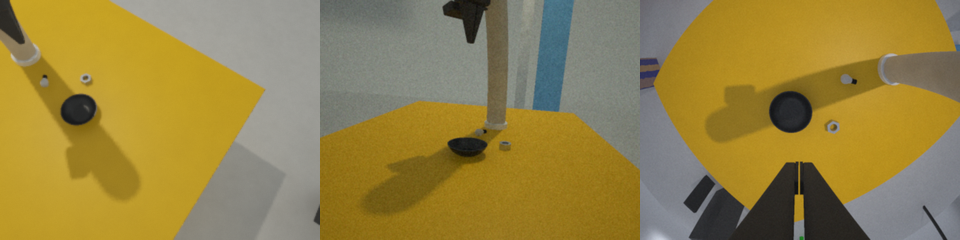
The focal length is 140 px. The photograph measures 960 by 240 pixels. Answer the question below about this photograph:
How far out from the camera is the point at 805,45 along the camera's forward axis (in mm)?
315

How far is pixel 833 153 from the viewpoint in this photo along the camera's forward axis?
40.7cm

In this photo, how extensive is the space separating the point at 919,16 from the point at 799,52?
1.464ft

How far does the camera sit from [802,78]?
0.342m

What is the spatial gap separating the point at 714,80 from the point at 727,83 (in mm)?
48

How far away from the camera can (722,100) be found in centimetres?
36.5

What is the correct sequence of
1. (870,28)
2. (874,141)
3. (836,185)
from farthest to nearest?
1. (836,185)
2. (874,141)
3. (870,28)

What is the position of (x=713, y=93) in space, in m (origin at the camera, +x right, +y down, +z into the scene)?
(-0.260, -0.078, 0.359)

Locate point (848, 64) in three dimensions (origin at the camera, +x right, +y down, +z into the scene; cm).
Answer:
(12.5, -14.3, 32.7)

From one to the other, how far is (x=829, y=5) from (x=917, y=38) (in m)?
0.302

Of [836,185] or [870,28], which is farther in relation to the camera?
[836,185]

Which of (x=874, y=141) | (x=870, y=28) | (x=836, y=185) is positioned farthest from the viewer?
(x=836, y=185)

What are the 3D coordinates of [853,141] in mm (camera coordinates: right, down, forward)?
(160, 64, 393)

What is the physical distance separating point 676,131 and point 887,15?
1.851 metres

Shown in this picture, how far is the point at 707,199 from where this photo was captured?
141.5cm

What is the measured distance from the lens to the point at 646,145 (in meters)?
1.218

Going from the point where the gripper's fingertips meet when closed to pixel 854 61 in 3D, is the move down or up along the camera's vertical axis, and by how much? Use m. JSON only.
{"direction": "up", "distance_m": 0.182}

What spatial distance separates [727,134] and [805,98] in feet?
0.885

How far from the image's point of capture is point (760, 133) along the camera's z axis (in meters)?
0.393

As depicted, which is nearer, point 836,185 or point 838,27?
point 838,27

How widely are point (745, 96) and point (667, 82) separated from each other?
36.0cm

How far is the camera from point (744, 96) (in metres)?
0.360

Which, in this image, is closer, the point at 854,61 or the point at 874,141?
the point at 854,61

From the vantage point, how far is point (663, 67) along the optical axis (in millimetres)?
325

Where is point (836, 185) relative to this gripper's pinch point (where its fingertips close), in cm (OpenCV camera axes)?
(13.1, 20.5, 36.5)

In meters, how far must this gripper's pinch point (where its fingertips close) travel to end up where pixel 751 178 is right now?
0.443

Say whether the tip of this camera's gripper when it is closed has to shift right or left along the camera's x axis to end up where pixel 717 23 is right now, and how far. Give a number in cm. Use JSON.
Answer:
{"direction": "left", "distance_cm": 24.4}
